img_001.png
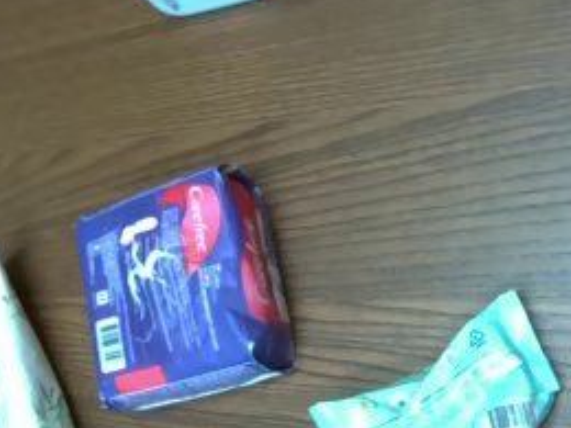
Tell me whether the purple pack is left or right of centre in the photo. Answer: left
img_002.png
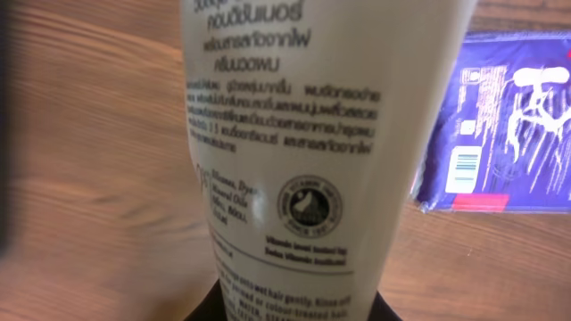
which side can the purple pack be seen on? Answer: right
